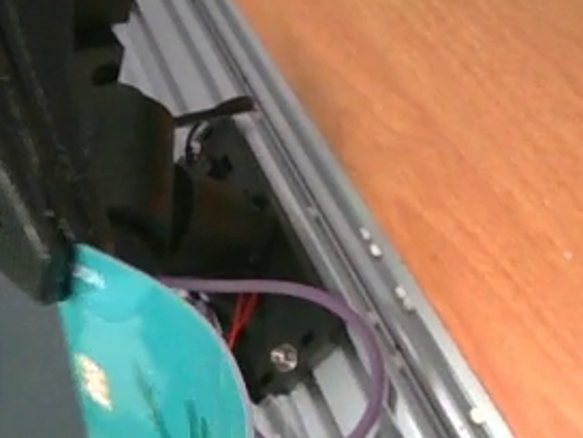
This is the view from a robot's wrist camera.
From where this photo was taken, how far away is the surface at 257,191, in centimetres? The camera is 51cm from the surface at 257,191.
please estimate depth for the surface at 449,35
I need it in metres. 0.45m, roughly.
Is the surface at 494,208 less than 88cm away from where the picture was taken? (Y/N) Y
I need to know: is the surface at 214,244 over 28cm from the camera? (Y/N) Y
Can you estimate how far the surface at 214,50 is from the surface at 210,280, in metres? My estimate is 0.21m.
